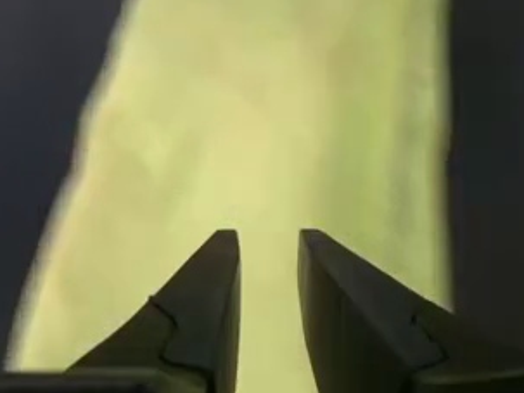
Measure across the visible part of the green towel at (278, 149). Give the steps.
Actual size ~ 15.6 cm
Opposite edges: (96, 89), (441, 203)
Apparent size = sqrt((441 - 96)**2 + (203 - 89)**2) = 363 px
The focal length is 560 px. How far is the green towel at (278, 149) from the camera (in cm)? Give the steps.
Distance = focal length * actual size / apparent size = 560 * 15.6 / 363 = 24.1 cm
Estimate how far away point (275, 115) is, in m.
0.229
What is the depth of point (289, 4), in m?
0.255
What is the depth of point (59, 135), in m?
0.252
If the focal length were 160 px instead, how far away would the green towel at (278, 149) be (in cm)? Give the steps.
Distance = focal length * actual size / apparent size = 160 * 15.6 / 363 = 6.9 cm
